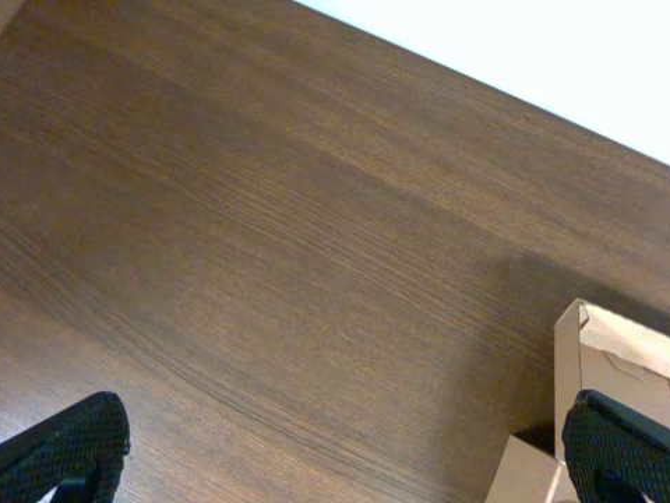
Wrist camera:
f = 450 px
Pixel 493,222 is how far from the camera? A rough figure will do. 18 in.
distance from pixel 344,389 to pixel 614,238? A rough figure will do. 12 in.
Along the viewing direction, how far away is pixel 344,389? A rough figure will do. 17 in.
